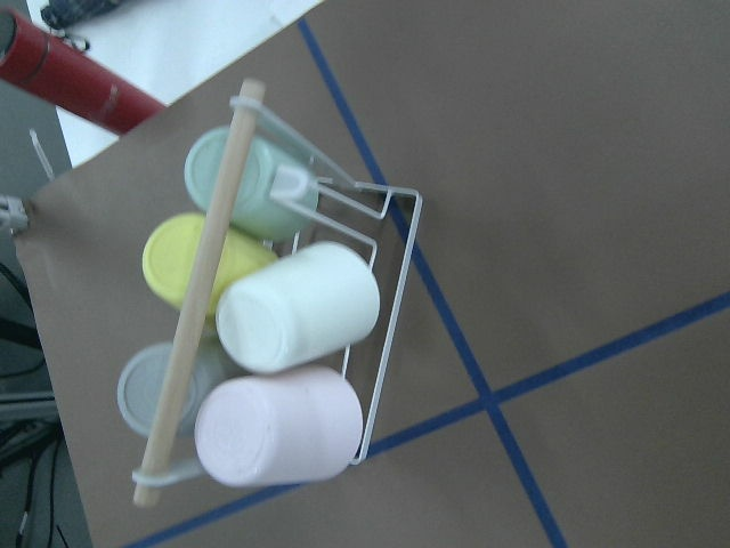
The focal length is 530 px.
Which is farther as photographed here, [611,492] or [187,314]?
[611,492]

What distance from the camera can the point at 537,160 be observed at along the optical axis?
1.347 ft

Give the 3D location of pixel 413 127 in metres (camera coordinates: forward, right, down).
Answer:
(0.448, 0.040, -0.127)

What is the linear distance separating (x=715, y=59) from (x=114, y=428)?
591mm

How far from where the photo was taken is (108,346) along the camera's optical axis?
0.524 meters

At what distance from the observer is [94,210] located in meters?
0.556

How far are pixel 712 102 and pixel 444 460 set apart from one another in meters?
0.324

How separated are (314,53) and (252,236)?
23.1 cm

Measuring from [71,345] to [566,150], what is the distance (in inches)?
19.74

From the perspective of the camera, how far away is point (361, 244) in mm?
448

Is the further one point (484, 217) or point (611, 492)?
point (484, 217)

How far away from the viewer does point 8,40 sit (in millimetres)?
481

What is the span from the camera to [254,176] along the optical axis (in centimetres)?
31.3

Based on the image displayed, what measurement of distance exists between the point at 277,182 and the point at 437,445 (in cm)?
23.5

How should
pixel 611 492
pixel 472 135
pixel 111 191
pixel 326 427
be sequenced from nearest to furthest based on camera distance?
pixel 326 427, pixel 611 492, pixel 472 135, pixel 111 191

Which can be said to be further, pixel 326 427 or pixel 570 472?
pixel 570 472

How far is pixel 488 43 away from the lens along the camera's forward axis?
17.17 inches

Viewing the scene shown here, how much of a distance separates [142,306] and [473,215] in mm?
328

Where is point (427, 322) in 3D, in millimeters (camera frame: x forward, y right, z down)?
(422, 49, 36)

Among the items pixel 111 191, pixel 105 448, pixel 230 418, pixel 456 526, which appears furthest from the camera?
pixel 111 191

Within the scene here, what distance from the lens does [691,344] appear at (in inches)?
14.17

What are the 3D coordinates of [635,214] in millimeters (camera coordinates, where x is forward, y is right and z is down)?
(382, 195, -46)

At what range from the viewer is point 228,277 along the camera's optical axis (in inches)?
12.46
